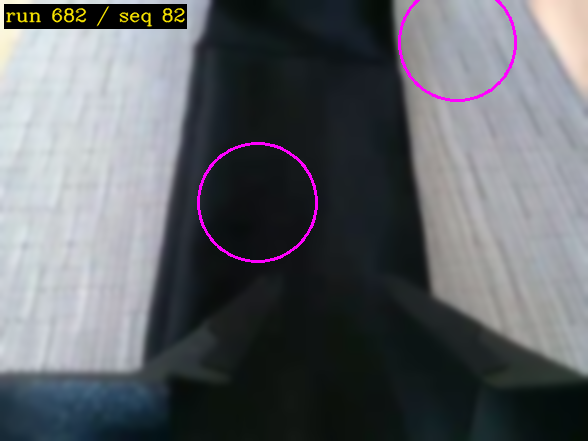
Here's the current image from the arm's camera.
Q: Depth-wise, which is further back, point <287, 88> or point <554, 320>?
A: Point <287, 88>
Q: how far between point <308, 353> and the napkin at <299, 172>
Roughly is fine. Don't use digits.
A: Ninety millimetres
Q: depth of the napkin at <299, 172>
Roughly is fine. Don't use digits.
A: Two hundred four millimetres
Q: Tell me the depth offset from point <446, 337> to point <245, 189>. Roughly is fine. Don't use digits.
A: One hundred twenty-eight millimetres
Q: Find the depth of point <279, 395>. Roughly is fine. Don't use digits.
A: One hundred fifty-three millimetres
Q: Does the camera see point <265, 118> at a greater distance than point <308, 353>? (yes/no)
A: Yes
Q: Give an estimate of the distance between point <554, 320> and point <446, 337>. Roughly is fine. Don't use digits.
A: One hundred fifty millimetres
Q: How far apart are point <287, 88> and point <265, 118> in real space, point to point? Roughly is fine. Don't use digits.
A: Twenty-six millimetres
